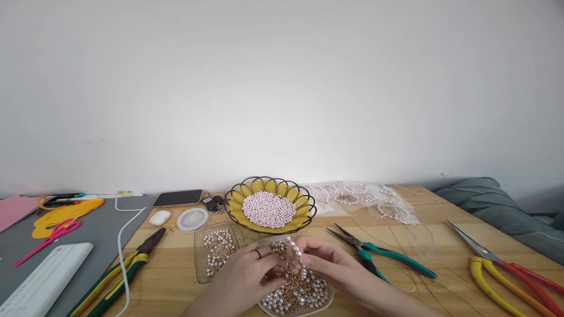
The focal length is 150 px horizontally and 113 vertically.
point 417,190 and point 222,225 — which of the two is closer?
point 222,225

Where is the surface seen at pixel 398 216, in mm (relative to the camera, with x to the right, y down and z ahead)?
(264, 185, 446)

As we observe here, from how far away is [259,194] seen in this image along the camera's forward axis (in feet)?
1.45

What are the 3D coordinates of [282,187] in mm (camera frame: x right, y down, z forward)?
(-2, 116, 459)

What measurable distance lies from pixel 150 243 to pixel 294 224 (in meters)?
0.33

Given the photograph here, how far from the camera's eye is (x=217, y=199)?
422 mm

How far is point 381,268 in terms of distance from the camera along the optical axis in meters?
0.32

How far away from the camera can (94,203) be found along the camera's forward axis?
0.34m

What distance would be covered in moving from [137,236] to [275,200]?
37.9 cm

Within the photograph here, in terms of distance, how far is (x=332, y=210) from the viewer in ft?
1.45

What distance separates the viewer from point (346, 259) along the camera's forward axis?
0.23 metres

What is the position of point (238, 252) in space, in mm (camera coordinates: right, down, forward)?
(-77, 226, 254)

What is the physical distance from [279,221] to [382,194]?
0.31 metres

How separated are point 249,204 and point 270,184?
0.10 m

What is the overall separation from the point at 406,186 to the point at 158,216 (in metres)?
0.73

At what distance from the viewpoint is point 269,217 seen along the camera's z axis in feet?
1.22

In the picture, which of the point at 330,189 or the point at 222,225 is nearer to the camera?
the point at 222,225

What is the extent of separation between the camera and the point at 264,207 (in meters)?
0.40

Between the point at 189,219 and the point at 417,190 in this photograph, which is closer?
the point at 189,219

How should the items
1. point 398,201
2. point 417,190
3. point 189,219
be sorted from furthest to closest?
1. point 417,190
2. point 398,201
3. point 189,219

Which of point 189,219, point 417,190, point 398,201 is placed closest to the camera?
point 189,219

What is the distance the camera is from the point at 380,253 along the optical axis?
13.45 inches

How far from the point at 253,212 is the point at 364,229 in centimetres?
24.9
